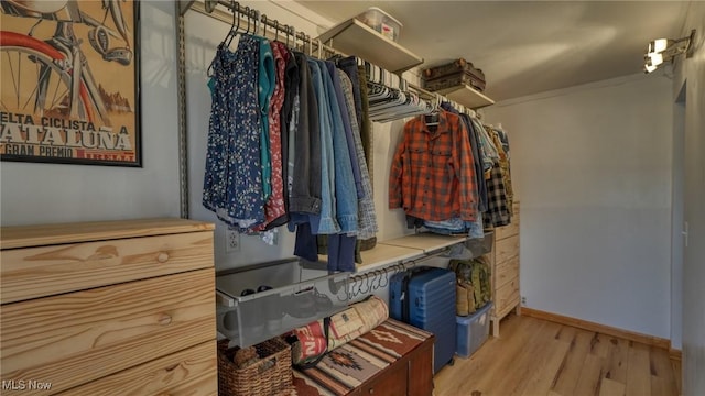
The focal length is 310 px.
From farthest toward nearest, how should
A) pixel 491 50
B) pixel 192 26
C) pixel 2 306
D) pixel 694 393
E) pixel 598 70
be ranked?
pixel 598 70 → pixel 491 50 → pixel 694 393 → pixel 192 26 → pixel 2 306

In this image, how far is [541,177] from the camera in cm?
311

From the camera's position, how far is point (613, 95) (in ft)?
8.93

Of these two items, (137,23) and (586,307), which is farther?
(586,307)

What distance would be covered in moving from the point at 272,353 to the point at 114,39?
1244mm

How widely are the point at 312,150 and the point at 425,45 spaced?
1.52 meters

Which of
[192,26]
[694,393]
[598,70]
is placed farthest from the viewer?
[598,70]

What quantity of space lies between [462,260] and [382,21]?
1.94m

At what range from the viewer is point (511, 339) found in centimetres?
269

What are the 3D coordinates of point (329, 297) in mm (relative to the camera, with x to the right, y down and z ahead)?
(-93, 411, 1271)

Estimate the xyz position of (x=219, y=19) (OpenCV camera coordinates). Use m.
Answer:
(-0.55, -0.74, 1.28)

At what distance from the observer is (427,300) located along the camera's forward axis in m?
2.04

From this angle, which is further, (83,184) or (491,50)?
(491,50)

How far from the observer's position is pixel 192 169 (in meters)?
1.21

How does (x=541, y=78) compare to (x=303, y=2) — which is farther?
(x=541, y=78)

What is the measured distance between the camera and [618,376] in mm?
2180

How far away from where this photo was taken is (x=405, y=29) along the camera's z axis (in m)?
1.82

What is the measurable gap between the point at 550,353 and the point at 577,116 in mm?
2129

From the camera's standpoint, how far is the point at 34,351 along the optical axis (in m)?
0.62

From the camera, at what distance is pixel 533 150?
124 inches

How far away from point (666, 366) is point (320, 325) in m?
2.70

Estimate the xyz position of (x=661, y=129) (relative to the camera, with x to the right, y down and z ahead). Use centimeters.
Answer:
(252, -56, 252)

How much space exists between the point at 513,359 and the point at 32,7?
3174 millimetres
